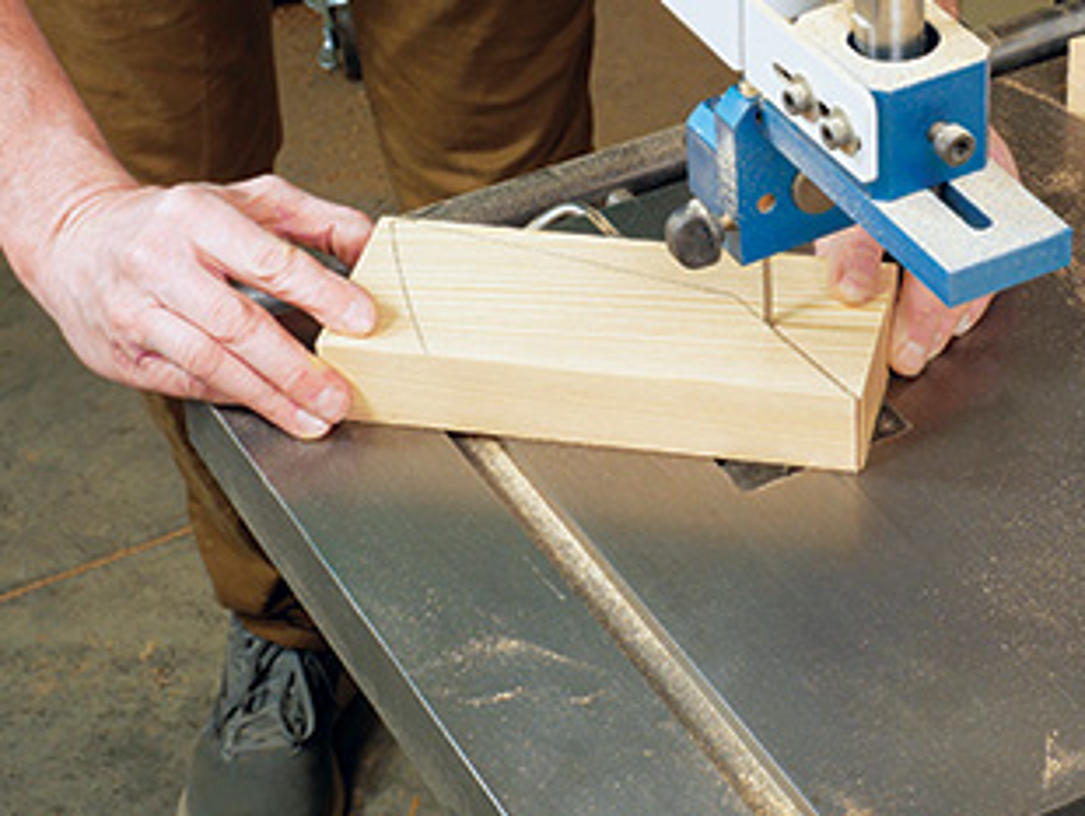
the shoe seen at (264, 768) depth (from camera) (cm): 215
